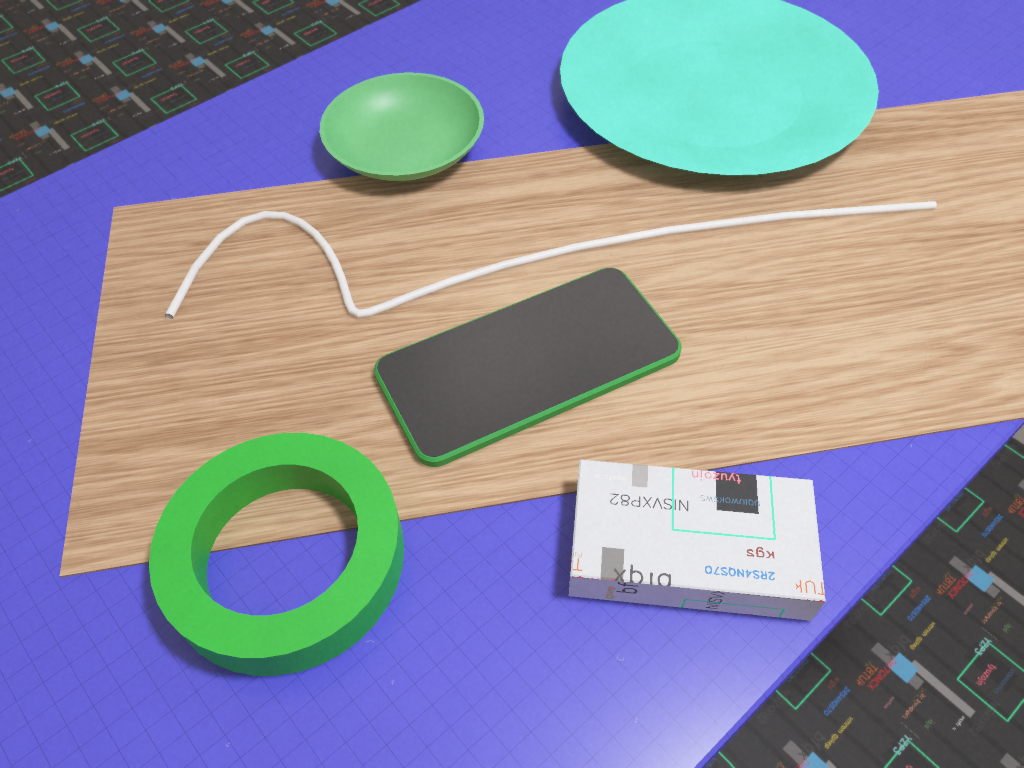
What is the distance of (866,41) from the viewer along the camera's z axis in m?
0.662

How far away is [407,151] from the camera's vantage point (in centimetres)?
58.4

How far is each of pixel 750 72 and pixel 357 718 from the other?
517mm

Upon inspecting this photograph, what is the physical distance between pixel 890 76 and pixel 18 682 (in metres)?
0.667

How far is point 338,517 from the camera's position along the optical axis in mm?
425

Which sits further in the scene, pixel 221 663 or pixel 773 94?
pixel 773 94

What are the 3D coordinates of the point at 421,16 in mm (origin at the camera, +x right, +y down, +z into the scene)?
(-73, -298, 694)

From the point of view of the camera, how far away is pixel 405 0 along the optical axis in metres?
2.230

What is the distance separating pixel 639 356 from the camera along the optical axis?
47.1 cm

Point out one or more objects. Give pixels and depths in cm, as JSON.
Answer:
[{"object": "bowl", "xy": [402, 126], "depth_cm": 60.1}, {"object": "box", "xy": [696, 540], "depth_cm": 38.8}]

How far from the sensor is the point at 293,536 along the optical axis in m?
0.419

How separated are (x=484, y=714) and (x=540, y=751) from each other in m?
0.028

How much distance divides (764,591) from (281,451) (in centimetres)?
23.5

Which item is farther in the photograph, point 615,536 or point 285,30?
point 285,30

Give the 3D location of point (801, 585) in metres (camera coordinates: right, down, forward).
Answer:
(0.127, 0.088, 0.374)

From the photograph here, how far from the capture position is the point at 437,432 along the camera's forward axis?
444mm

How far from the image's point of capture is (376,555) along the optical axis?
386 millimetres

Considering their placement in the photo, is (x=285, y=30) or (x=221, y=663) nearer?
(x=221, y=663)
